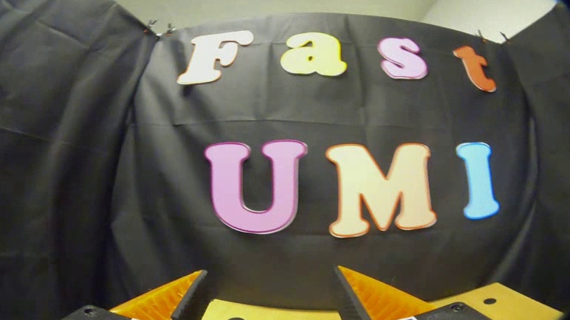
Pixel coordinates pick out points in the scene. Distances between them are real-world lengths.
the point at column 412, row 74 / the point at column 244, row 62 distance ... 660 millimeters
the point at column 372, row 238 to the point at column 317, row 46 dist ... 816 millimeters
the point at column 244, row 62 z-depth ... 834 millimeters
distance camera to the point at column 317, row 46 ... 835 millimeters
